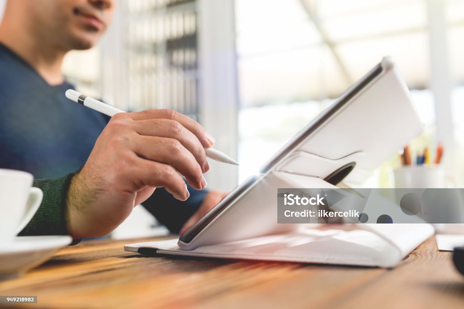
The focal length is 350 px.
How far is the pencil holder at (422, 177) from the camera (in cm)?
83.8
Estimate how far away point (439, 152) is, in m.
0.992
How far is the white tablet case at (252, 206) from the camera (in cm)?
37.4
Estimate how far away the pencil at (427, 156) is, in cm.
94.8
